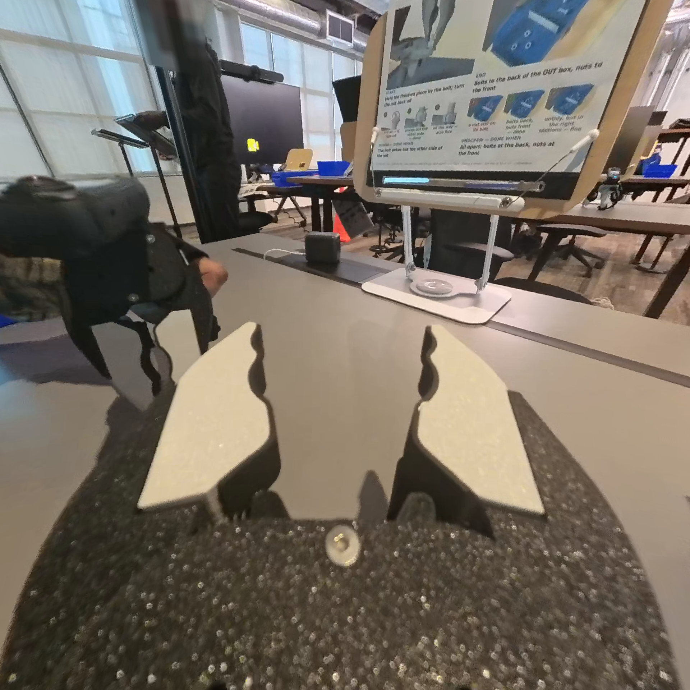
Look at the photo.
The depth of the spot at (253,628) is 4.0 centimeters.
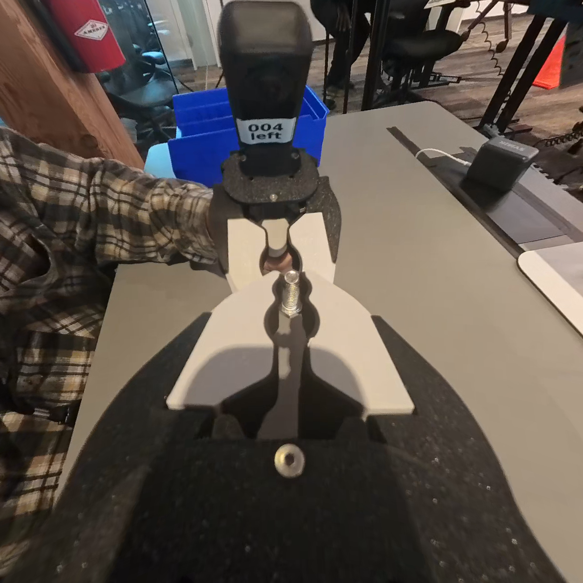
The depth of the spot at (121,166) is 33.7 centimeters.
